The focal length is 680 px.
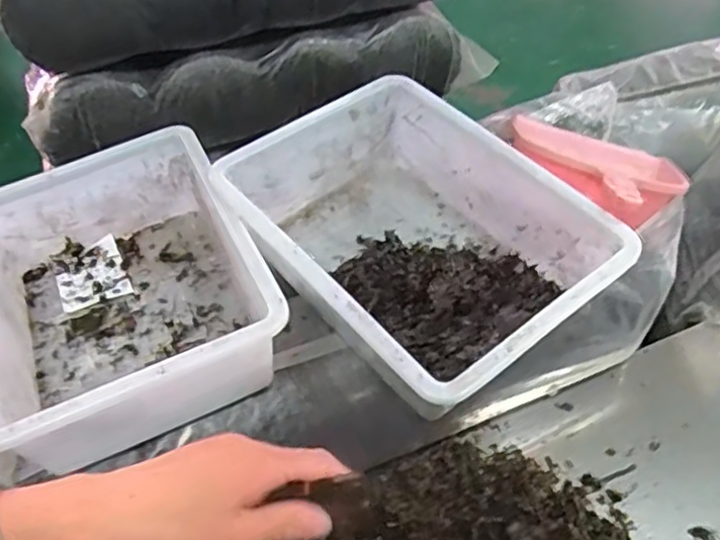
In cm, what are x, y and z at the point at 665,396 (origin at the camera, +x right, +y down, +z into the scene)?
(38.2, 15.9, 86.6)

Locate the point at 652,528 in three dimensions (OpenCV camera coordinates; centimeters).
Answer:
(31.5, 27.8, 74.6)

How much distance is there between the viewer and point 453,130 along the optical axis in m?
0.81

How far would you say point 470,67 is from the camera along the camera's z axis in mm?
1418

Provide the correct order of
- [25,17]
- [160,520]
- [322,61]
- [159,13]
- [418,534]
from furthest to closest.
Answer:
[322,61] > [159,13] > [25,17] > [418,534] > [160,520]

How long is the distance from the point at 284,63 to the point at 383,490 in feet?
2.76

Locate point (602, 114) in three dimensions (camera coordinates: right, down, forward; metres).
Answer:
(0.356, -0.229, 1.018)

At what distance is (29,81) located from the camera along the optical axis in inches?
52.04

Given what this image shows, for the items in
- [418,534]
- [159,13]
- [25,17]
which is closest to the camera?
[418,534]

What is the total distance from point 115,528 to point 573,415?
64.2 cm

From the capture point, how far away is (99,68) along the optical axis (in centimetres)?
119.2

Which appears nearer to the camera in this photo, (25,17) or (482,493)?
(482,493)

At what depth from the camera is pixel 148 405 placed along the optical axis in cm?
58.7

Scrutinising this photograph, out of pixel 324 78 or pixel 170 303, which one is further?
pixel 324 78

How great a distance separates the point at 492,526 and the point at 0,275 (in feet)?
2.08

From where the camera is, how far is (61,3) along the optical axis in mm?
1096

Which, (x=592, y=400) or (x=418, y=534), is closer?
(x=418, y=534)

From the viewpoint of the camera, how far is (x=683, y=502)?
2.516ft

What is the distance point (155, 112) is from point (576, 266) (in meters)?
0.85

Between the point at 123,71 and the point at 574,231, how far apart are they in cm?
87.6

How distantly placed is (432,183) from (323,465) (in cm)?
50.5

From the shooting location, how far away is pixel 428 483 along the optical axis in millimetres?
783

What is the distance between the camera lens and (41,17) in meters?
1.07
